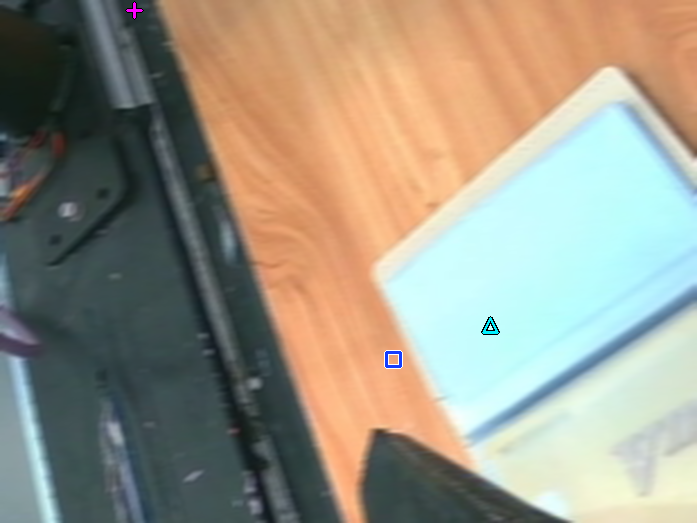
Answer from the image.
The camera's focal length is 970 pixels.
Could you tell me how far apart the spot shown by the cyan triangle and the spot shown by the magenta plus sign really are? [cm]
Around 27.1 centimetres
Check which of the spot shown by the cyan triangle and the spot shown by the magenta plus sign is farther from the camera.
The spot shown by the magenta plus sign
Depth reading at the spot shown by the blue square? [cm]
Around 35.8 centimetres
